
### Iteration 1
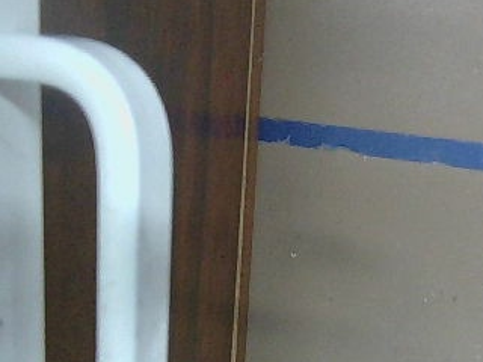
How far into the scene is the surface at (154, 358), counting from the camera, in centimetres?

approximately 11.8 cm

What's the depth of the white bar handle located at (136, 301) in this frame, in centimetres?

approximately 11.2 cm

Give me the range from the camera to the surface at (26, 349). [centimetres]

approximately 13.5 cm

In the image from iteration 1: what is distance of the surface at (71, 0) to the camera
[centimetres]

approximately 14.8 cm

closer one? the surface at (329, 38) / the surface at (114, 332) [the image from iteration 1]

the surface at (114, 332)


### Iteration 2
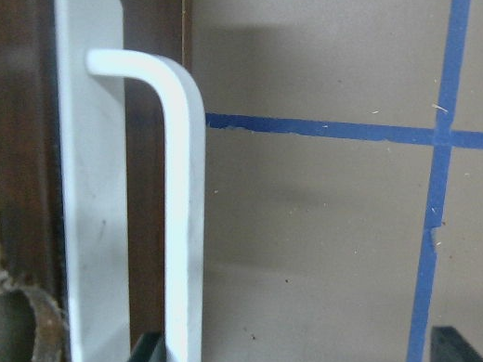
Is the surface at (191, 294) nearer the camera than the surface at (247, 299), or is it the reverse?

the surface at (191, 294)


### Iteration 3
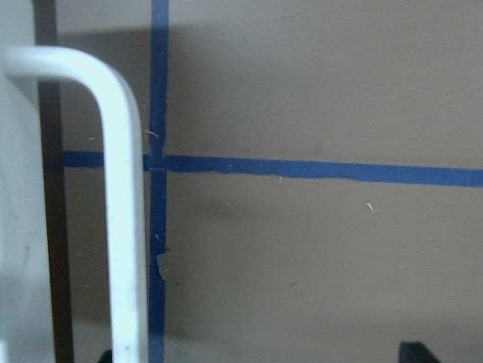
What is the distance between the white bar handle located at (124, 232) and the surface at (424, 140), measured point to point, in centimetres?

approximately 18.0 cm

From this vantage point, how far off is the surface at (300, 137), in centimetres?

approximately 24.6 cm

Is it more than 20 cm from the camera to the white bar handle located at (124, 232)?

no

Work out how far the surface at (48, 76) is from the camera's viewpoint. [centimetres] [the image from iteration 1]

approximately 11.0 cm

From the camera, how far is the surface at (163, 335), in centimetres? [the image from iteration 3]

approximately 26.3 cm

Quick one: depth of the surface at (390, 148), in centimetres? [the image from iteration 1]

approximately 25.7 cm

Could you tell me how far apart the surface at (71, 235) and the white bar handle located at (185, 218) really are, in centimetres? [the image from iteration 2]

approximately 4.3 cm

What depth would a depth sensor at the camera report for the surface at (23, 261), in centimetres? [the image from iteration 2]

approximately 13.5 cm

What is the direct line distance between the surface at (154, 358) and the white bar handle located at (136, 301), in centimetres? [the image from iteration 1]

approximately 1.2 cm

